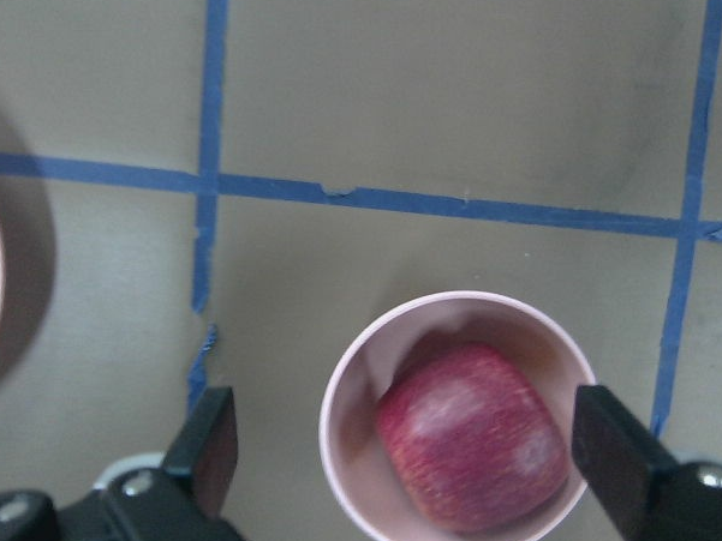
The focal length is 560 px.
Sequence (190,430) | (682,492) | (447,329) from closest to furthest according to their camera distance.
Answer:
(682,492)
(190,430)
(447,329)

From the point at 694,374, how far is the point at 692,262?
0.060 metres

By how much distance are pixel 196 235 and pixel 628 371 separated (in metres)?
0.230

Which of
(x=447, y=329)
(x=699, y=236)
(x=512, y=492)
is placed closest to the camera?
(x=512, y=492)

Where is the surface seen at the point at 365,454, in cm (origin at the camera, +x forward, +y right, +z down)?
(25.7, 0.2, 8.4)

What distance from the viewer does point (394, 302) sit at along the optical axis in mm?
279

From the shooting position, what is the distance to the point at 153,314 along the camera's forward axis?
10.62 inches

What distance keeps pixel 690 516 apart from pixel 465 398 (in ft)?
0.455

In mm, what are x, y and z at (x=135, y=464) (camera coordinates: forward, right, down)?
(276, -111, 96)

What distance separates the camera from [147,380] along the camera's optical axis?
27.3 cm

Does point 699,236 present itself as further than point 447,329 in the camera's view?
Yes

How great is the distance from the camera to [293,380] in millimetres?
279

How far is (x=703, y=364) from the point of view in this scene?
295 mm

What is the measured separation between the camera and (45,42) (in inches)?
9.90

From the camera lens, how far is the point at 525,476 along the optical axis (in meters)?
0.224

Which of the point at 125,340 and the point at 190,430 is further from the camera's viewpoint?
the point at 125,340

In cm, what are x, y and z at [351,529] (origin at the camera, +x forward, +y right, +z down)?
(29.1, -0.5, 13.4)

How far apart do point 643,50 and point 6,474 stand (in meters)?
0.373

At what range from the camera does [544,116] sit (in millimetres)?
273

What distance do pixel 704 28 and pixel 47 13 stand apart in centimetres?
31.0

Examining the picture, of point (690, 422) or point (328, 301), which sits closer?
point (328, 301)

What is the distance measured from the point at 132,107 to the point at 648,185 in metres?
0.252

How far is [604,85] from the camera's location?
0.898 ft
